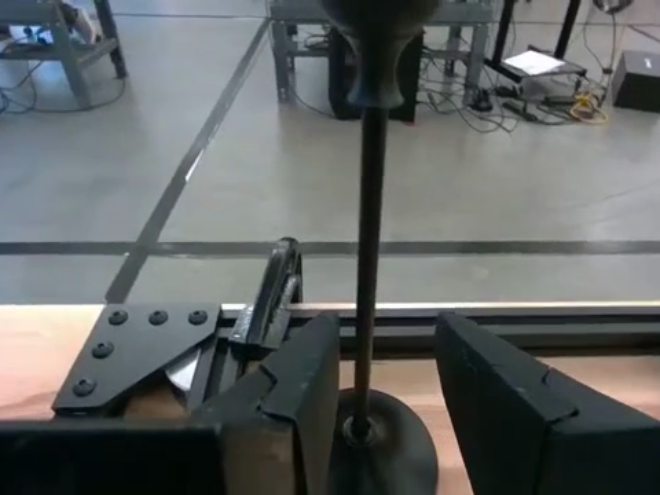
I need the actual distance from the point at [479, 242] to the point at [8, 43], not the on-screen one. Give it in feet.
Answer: about 10.1 ft
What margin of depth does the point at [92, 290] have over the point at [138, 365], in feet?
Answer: about 4.3 ft
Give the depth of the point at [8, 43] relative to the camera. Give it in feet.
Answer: about 9.4 ft
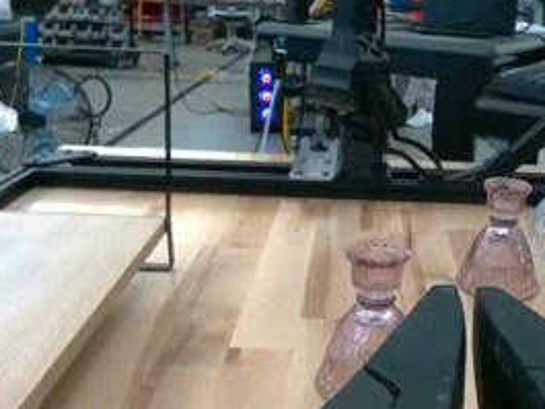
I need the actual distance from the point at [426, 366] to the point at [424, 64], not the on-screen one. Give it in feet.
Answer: about 3.3 ft
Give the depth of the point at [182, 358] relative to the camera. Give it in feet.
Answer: about 1.5 ft
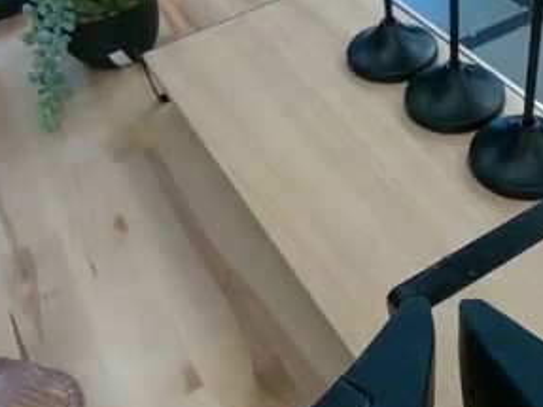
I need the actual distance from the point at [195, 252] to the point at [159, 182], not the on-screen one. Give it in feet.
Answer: about 0.3 ft
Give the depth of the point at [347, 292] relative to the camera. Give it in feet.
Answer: about 1.1 ft
